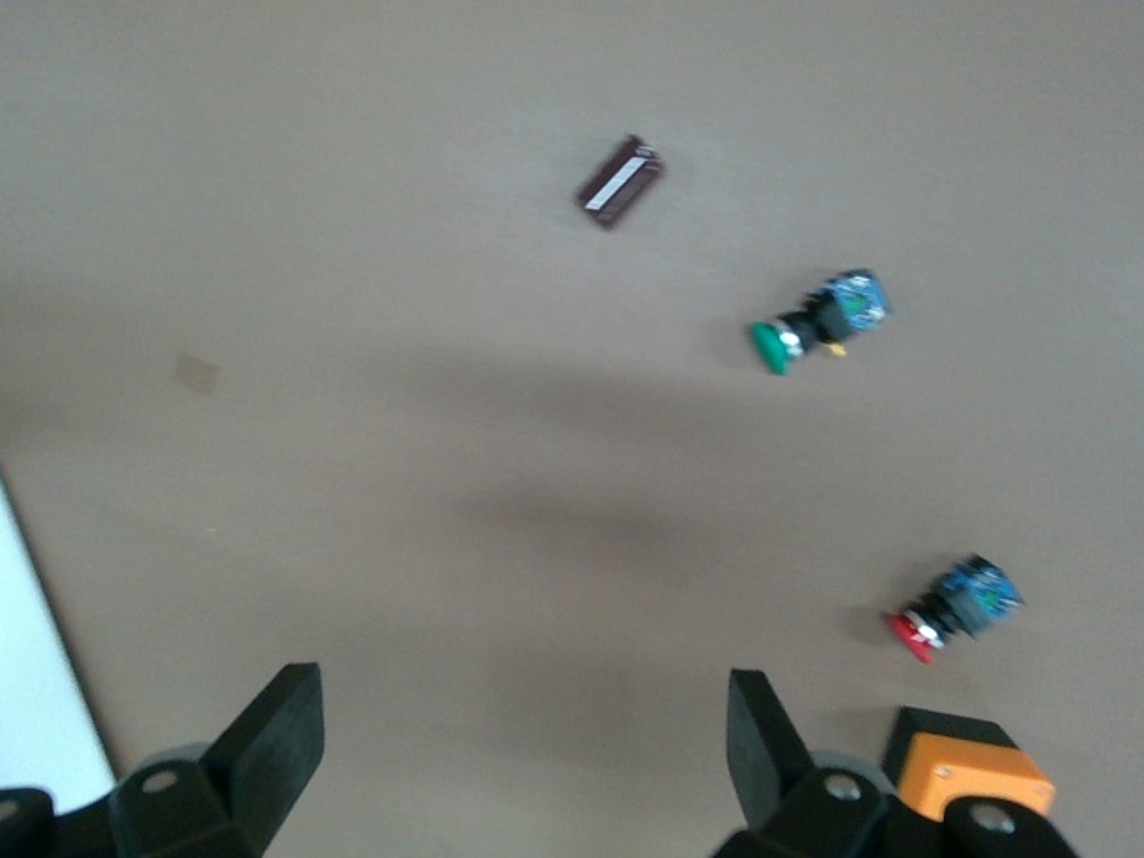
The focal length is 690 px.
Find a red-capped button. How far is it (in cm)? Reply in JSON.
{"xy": [948, 608], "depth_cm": 46.7}
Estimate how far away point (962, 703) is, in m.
0.506
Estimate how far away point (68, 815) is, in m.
0.104
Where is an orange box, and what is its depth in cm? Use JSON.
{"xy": [966, 780], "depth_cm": 44.9}
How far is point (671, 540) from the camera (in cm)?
49.0
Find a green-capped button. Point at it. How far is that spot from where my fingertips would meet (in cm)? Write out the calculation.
Where the fingertips would meet: pixel (531, 683), depth ≈ 16.4 cm
Green-capped button: pixel (812, 322), depth ≈ 42.7 cm
Ahead = object depth − fingertip depth = 42.7 − 16.4 = 26.3 cm
Right of the fingertips ≈ 15.7 cm
Down from the fingertips ≈ -12.7 cm
Distance = √(ahead² + right² + down²) = √(26.3² + 15.7² + (-12.7)²) = 33.2 cm
